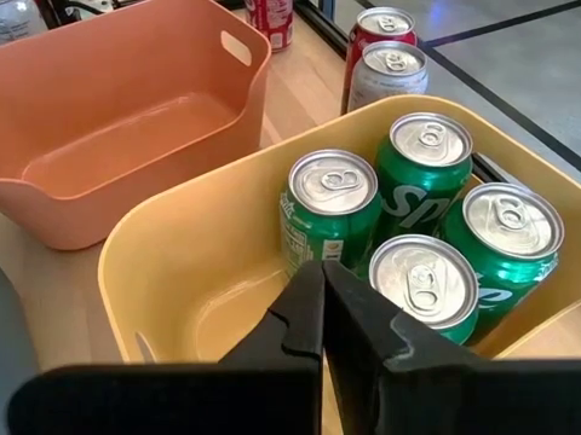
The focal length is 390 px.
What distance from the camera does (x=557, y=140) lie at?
5.566 feet

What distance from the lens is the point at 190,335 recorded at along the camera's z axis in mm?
308

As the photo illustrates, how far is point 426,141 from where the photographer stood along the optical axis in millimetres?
264

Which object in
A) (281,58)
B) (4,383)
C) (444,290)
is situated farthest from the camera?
(281,58)

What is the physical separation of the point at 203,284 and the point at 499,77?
220.0cm

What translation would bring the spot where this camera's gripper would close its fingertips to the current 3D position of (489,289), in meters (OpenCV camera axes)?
(0.105, 0.023, 0.117)

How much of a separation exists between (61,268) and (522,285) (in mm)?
362

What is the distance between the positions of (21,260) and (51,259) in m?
0.028

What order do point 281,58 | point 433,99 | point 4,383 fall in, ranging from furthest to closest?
point 281,58 > point 433,99 > point 4,383

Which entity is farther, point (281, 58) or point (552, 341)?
point (281, 58)

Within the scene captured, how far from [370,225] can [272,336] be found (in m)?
0.187

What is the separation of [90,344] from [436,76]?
2.125 meters

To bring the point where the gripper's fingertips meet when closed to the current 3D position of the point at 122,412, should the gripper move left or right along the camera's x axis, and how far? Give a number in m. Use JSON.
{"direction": "left", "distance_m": 0.025}

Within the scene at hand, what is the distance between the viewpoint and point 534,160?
261 mm

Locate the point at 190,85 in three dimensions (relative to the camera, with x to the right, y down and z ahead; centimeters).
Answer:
(-12.6, -16.6, 49.1)

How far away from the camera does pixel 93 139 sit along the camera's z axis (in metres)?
0.453

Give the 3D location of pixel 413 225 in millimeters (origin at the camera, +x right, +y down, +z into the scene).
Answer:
(88, 6, 283)

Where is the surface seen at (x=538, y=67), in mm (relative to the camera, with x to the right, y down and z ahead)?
(1316, -801, 2080)

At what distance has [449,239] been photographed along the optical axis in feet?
0.771

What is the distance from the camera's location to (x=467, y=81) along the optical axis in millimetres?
2005

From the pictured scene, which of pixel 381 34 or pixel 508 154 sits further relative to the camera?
pixel 381 34

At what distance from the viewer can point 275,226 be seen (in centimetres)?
31.9

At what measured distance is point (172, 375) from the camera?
34mm

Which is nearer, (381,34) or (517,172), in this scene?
(517,172)

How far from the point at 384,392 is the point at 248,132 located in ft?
1.119

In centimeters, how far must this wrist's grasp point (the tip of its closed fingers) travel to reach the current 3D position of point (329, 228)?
12.5

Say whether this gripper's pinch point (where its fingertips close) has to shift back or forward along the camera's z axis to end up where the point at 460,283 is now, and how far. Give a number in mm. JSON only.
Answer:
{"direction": "forward", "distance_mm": 90}
